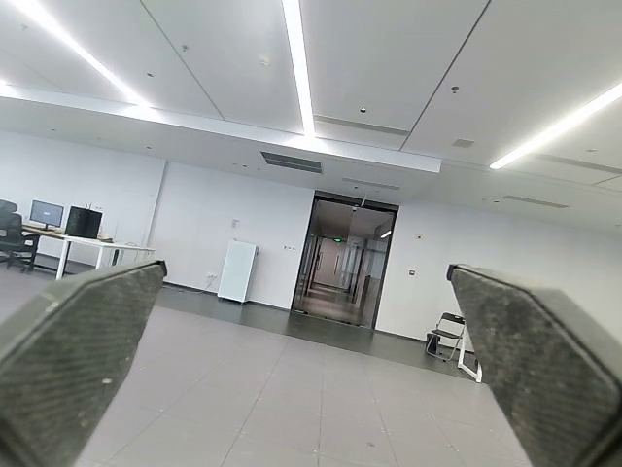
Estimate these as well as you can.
the point at (459, 278) depth (from camera) ... 0.09 m
depth of the point at (571, 18) ... 1.45 m
viewer distance to the point at (99, 370) ... 0.06 m
depth at the point at (566, 51) ... 1.64 m
